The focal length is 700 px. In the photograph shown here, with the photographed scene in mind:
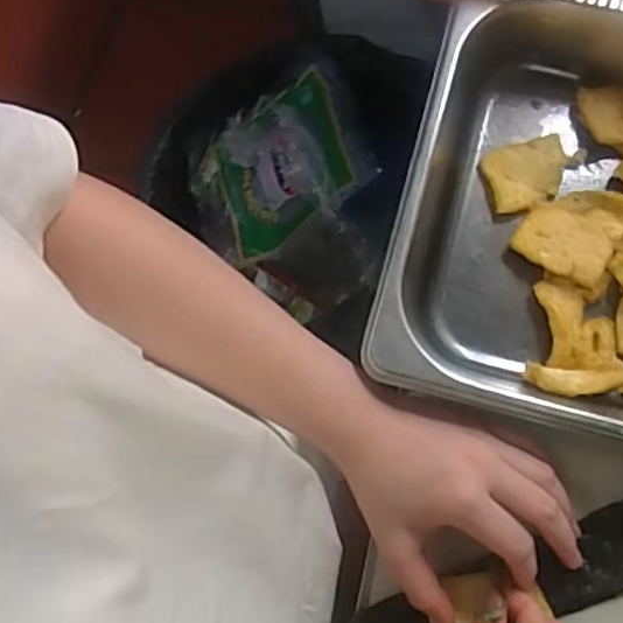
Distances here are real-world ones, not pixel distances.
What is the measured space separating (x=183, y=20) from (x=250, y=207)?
878mm

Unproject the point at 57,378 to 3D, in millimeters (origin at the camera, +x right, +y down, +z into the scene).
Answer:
(-72, 19, 220)

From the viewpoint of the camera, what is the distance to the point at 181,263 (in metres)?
0.37

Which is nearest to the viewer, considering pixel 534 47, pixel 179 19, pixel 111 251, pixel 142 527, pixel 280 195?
pixel 142 527

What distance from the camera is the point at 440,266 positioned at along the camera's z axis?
0.46m

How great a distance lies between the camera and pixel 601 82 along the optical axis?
449mm

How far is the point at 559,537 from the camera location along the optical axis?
37.2 cm

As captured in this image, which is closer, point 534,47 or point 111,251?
point 111,251

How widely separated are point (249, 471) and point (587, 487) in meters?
0.21

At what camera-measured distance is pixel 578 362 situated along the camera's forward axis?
42.3 centimetres

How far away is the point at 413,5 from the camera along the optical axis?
0.80 metres

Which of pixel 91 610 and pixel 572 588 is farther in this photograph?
pixel 572 588

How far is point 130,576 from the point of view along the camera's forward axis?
24.1 cm

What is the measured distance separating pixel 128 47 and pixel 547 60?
1.39m

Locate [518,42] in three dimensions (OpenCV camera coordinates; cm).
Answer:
(13.6, -17.8, 43.8)

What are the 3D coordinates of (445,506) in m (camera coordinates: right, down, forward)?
(0.069, 0.098, 0.360)

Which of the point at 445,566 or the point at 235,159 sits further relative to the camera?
the point at 235,159

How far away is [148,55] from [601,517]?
1520 mm

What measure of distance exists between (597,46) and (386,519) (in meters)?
0.32

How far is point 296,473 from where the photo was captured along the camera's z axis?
0.38 metres

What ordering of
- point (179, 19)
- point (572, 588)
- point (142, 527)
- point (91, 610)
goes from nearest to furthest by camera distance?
point (91, 610), point (142, 527), point (572, 588), point (179, 19)

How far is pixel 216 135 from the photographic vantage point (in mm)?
976

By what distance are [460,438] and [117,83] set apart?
4.925 feet
